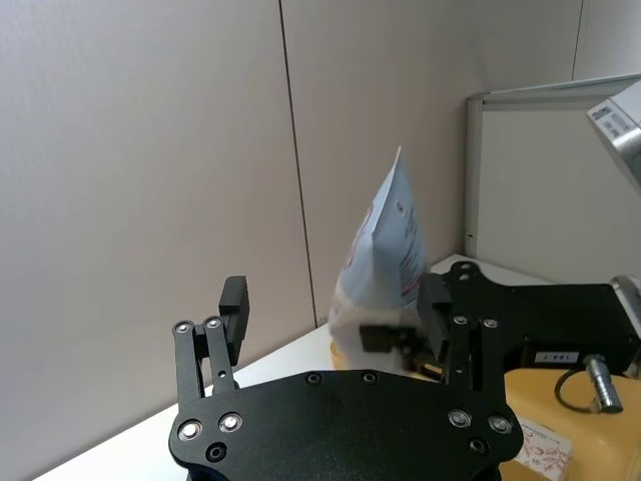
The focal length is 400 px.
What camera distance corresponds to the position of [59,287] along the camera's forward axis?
0.43 meters

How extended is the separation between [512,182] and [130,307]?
691mm

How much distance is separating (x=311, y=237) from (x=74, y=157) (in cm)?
35.3

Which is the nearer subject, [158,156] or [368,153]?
[158,156]

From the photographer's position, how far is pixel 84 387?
47.7 cm

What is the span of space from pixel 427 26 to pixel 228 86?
1.196ft

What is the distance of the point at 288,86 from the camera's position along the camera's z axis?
1.682ft

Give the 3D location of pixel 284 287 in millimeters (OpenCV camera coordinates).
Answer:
(-57, 75, 658)

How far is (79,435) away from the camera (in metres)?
0.49

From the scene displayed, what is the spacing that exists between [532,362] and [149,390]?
0.50m

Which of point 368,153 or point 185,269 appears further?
point 368,153

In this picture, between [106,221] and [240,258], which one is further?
[240,258]

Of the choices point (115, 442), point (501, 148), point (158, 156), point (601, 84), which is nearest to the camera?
point (158, 156)

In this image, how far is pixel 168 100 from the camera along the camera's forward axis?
0.42 meters

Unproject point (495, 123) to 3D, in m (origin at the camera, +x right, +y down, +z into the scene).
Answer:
(0.333, -0.223, 0.740)

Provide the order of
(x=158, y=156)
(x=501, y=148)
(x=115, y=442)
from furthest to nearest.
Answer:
(x=501, y=148)
(x=115, y=442)
(x=158, y=156)

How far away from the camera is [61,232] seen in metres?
0.41

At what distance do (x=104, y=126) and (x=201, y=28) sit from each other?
0.482ft

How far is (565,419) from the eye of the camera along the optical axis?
45.2 cm

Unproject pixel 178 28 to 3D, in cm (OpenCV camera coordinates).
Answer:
(-14.6, -22.2, 40.6)

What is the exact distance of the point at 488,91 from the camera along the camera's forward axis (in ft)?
2.58

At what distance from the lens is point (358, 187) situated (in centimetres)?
67.1

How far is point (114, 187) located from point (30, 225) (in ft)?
0.29
